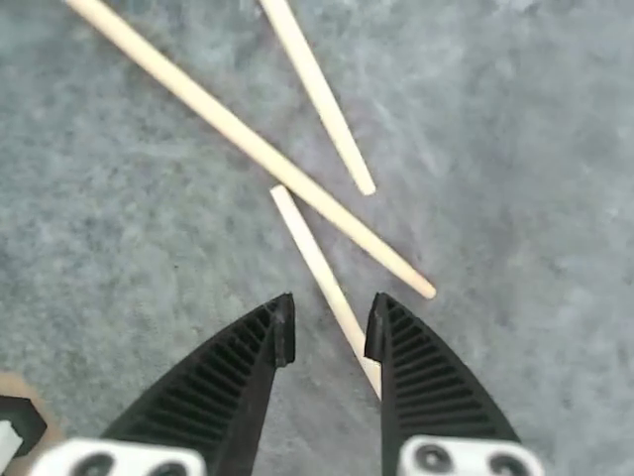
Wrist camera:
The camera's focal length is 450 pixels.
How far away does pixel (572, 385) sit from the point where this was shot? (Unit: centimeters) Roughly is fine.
Estimated at 18 centimeters.
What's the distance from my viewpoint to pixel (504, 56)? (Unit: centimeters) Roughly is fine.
I'd estimate 13 centimeters.
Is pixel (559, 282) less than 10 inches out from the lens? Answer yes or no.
yes
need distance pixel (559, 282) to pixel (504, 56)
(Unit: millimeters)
Somewhere around 81 millimeters.
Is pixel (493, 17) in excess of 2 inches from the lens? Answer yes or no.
yes
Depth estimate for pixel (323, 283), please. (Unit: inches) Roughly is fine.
6 inches from the camera.
